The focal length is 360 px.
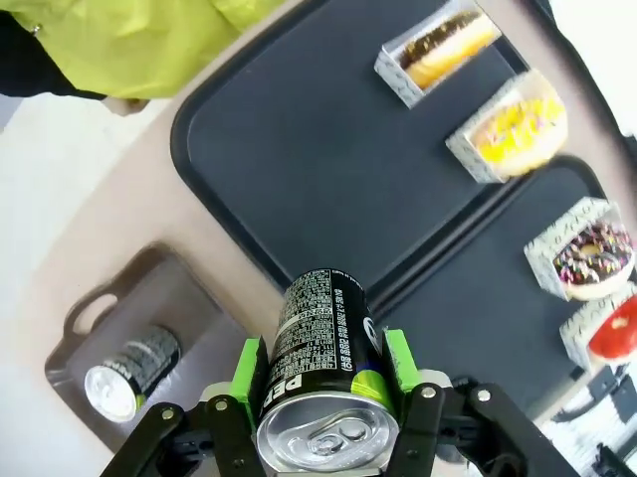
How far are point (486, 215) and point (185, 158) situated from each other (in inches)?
11.86

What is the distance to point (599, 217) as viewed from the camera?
29.2 centimetres

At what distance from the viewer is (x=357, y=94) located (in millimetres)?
311

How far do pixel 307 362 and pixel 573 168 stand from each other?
37.6cm

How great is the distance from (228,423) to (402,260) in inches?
10.91

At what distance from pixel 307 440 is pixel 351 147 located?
27.0 cm

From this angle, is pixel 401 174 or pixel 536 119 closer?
pixel 536 119

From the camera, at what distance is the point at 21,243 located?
3.700ft

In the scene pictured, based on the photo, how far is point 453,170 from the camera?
0.33 metres

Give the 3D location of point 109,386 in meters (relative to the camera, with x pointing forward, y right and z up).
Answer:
(0.243, -0.174, -0.105)

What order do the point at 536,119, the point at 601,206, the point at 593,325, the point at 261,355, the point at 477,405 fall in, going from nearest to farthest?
the point at 477,405 → the point at 261,355 → the point at 536,119 → the point at 601,206 → the point at 593,325

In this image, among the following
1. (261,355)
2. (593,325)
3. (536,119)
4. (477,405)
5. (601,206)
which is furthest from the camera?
(593,325)

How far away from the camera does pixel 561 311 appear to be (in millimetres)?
360

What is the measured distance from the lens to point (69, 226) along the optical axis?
0.33m

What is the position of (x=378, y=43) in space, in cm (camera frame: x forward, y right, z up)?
(30.0, 5.1, 20.4)

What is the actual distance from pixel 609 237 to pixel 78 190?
1469mm

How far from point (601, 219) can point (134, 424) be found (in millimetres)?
594

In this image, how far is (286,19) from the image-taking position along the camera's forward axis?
290 mm

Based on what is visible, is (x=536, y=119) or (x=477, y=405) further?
(x=536, y=119)

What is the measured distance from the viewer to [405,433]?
82 mm

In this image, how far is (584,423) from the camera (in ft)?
1.91

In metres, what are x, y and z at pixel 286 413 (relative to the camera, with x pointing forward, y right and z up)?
(0.102, -0.012, -0.048)

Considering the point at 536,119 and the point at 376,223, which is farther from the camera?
the point at 376,223
